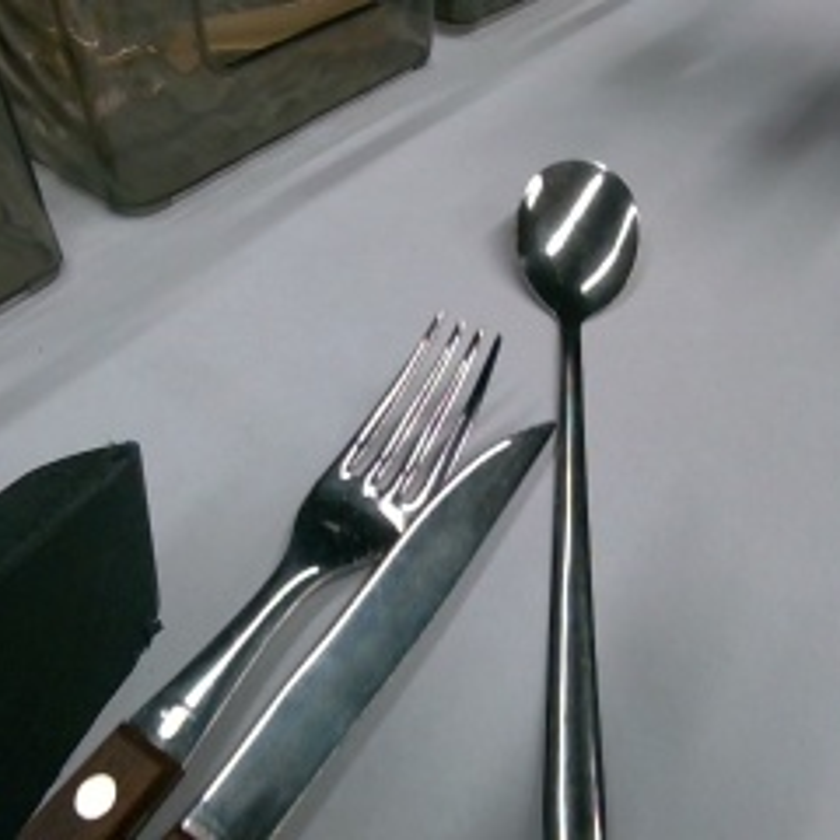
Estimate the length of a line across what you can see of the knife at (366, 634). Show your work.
True span ≈ 1.4 cm
Opposite edges: (340, 615), (399, 659)
Apparent span = √((399 − 340)² + (659 − 615)²) = 74 px
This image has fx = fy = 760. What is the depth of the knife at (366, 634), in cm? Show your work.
Depth = focal length × true span / apparent span = 760 × 1.4 / 74 = 14.4 cm
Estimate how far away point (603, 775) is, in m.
0.132
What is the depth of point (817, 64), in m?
0.337
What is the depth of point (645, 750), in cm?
13.5
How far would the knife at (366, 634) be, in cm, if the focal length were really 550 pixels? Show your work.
Depth = focal length × true span / apparent span = 550 × 1.4 / 74 = 10.4 cm
